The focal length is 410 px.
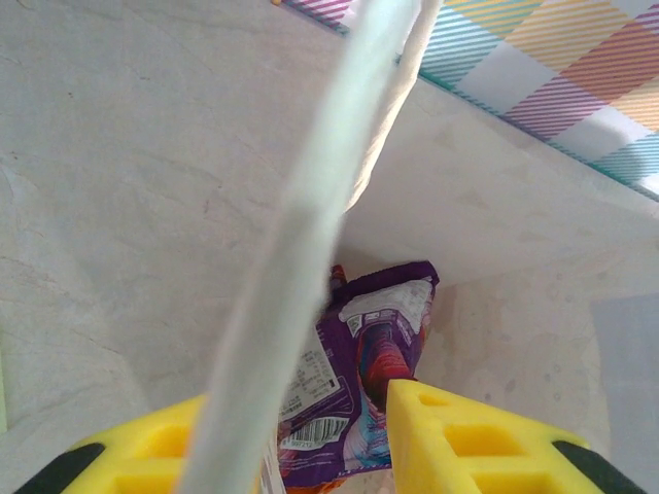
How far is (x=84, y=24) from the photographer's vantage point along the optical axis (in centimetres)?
36.7

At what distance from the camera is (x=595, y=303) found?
20.0cm

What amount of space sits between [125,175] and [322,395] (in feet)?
0.83

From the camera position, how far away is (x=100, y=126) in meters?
0.35

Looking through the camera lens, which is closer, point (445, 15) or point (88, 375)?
point (88, 375)

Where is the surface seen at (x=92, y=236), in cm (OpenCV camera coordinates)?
(-18.8, -1.0, 32.6)

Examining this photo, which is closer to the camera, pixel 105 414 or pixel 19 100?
pixel 105 414

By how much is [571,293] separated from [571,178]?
44.9cm

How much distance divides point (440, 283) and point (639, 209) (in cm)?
51.7

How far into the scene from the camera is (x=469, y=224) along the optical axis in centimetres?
21.3

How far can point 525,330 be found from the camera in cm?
23.9

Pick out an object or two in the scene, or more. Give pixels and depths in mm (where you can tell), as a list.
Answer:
- blurred white band [309,226]
- purple packet [376,360]: 214 mm

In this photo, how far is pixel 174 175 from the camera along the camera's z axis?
36.4 centimetres

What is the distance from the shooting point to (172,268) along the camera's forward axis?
34.3 cm

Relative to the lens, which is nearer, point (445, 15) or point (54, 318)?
point (54, 318)

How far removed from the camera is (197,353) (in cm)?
33.4

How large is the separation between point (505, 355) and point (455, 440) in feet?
0.68

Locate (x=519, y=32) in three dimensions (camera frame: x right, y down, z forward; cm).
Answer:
(22.2, -24.5, 45.4)
